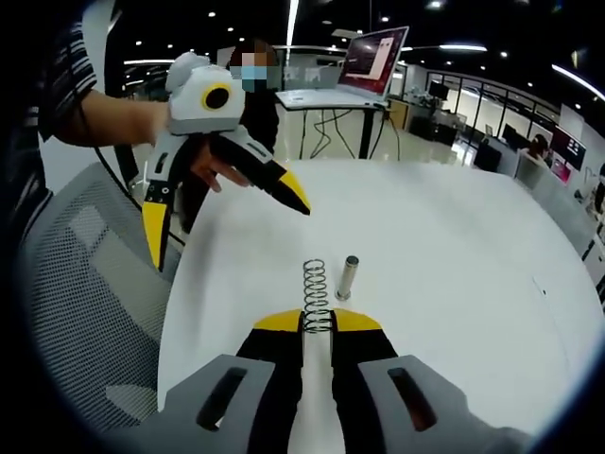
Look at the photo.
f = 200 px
Question: If you stretched a string from the pin seen at [347, 276] straight to pixel [285, 255], how long would it be in centimeters? Number only.
Answer: 9.4

Question: Camera-to-pin seen at [347, 276] range in centimeters? Number only.
Answer: 17.6

Question: how far away is pixel [333, 57] from pixel [291, 331]
[centimeters] Number only.
Answer: 563.3

Question: the depth at pixel [455, 211] in centimeters? Number only.
Answer: 33.1

Question: Could you check which is nearer to the camera, pixel [291, 331] or pixel [434, 274]?
Answer: pixel [291, 331]

Question: which one is more distant pixel [393, 270] or pixel [407, 108]
Answer: pixel [407, 108]

